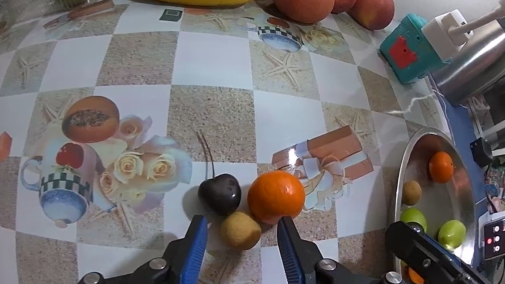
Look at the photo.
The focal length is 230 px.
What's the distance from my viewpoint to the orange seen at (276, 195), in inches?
5.2
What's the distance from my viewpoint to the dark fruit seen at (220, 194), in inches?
5.4
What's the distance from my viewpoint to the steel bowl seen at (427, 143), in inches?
8.1
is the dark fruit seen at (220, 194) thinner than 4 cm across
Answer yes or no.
yes
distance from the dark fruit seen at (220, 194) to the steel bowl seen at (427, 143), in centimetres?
25.3
